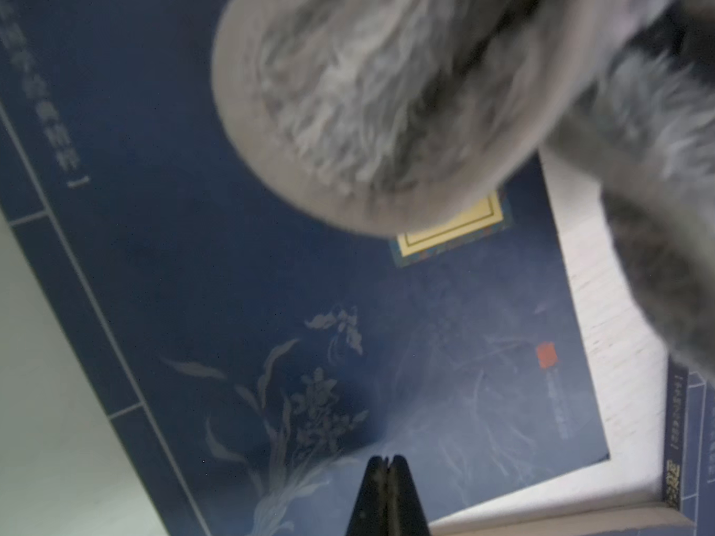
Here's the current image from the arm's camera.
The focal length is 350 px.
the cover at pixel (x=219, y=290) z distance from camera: 11 cm
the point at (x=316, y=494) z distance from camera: 12 cm
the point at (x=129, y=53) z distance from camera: 9 cm
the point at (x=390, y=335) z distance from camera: 11 cm
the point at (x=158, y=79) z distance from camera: 10 cm
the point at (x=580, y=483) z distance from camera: 14 cm
